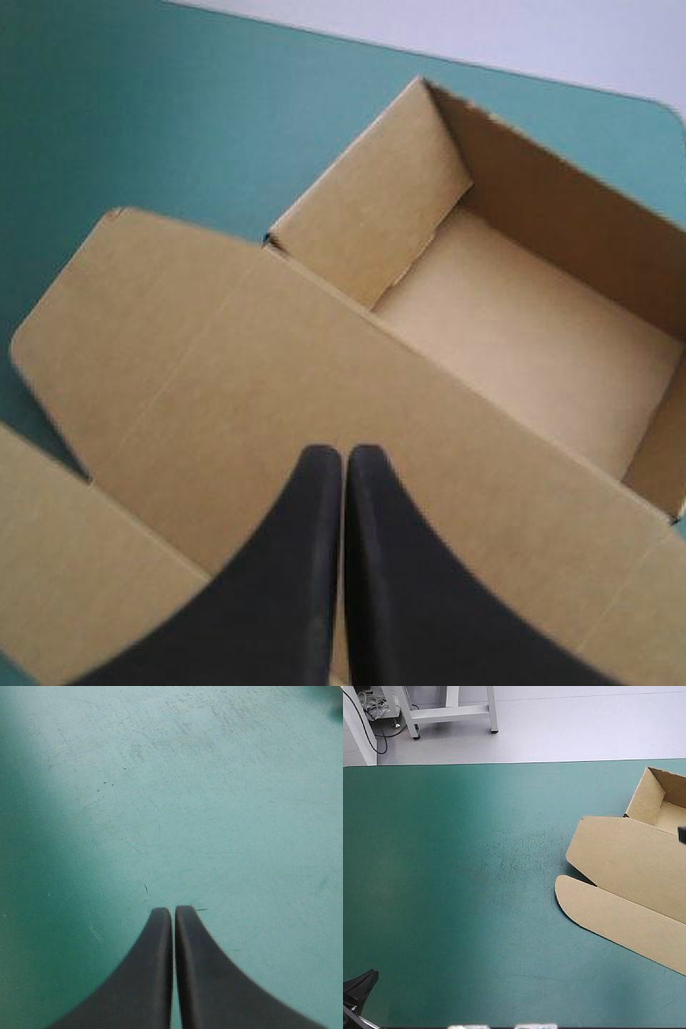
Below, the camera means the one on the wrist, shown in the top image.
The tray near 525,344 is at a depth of 545 mm.
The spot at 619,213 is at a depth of 485 mm.
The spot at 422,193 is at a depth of 521 mm.
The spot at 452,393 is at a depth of 369 mm.
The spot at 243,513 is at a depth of 380 mm.
